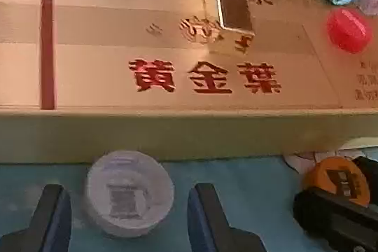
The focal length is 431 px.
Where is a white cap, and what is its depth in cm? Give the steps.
Pixel: (130, 193)
Edge pixels: (82, 194), (174, 194)
Size in pixels = 174 - 82 = 92 px
Physical size: about 3.2 cm
Distance from the camera = focal length * physical size / size in pixels = 431 * 3.2 / 92 = 15.0 cm
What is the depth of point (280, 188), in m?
0.169
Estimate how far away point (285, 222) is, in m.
0.159
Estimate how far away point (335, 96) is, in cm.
21.1
